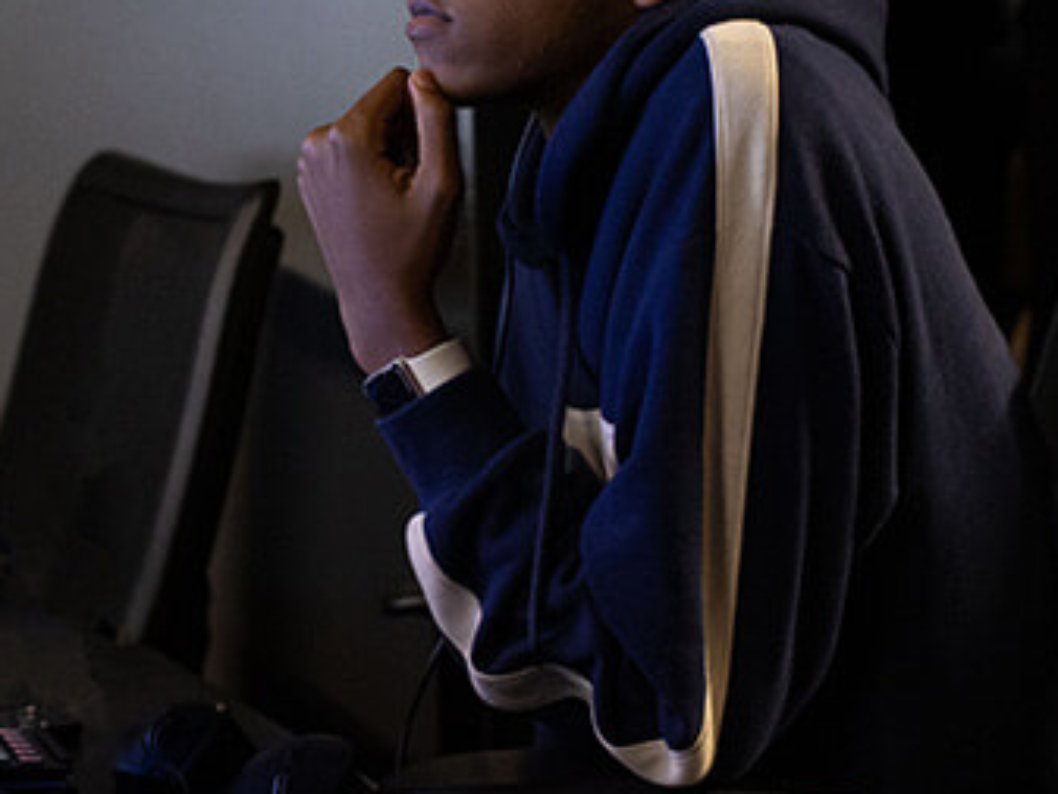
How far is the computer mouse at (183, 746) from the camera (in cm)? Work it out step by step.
Endpoints: (120, 749), (252, 748)
Actual size ≈ 7.0 cm
Size in pixels = √((252 − 120)² + (749 − 748)²) = 132 px
Focal length ≈ 2540 px
Distance = focal length × actual size / size in pixels = 2540 × 7.0 / 132 = 134.7 cm
